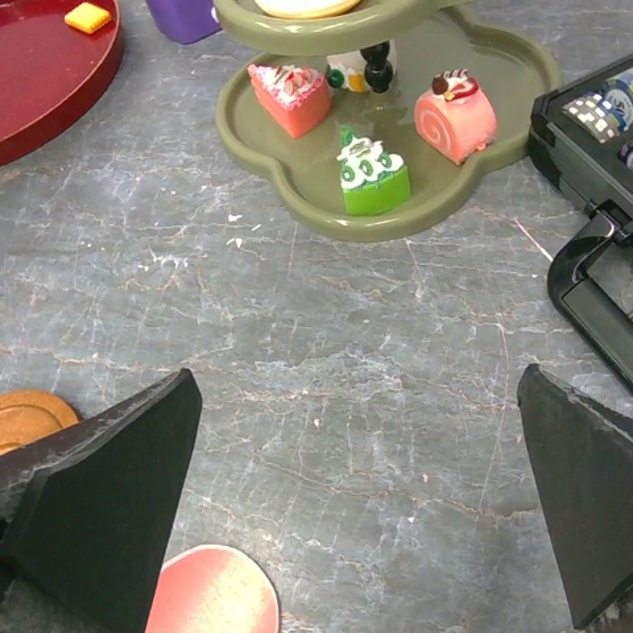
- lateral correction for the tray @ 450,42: 3.0in to the right
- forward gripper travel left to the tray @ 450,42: 16.5in
